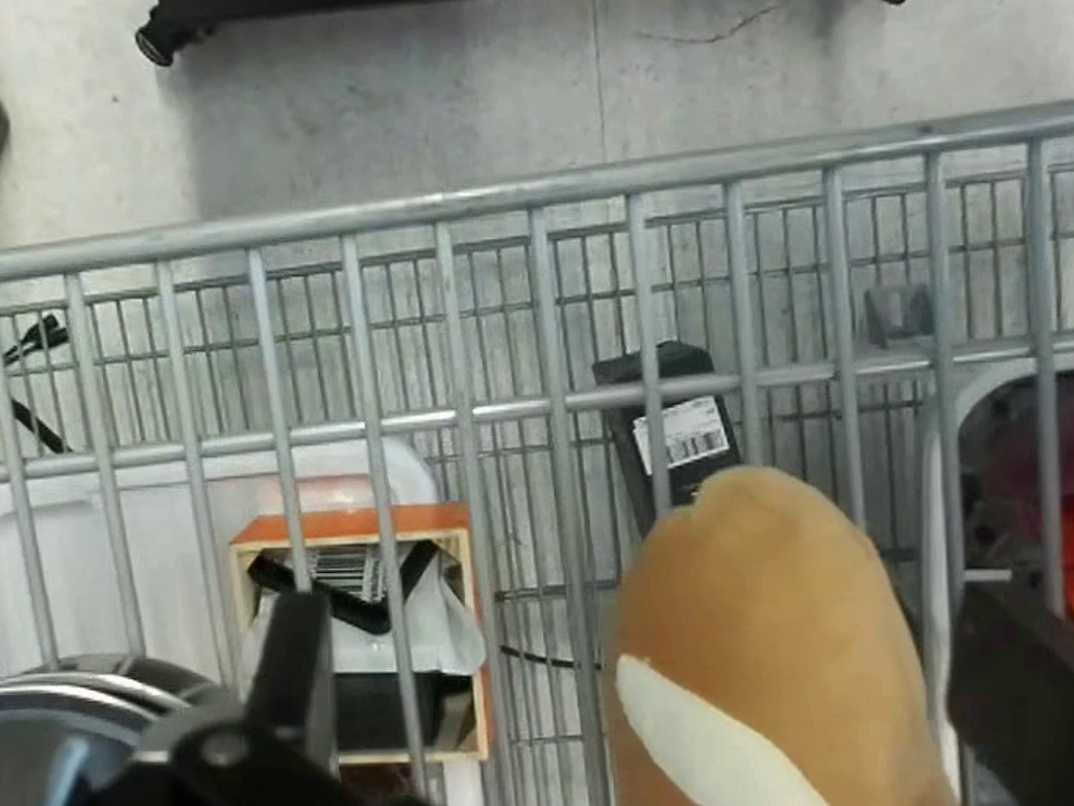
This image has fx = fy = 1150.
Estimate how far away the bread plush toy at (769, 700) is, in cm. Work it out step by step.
True size ≈ 5.5 cm
Edges: (610, 746), (916, 658)
Size in pixels = √((916 - 610)² + (746 - 658)²) = 318 px
Depth = focal length × true size / size in pixels = 1150 × 5.5 / 318 = 19.9 cm
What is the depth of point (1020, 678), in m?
0.144
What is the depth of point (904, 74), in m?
0.878
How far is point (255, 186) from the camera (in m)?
0.911
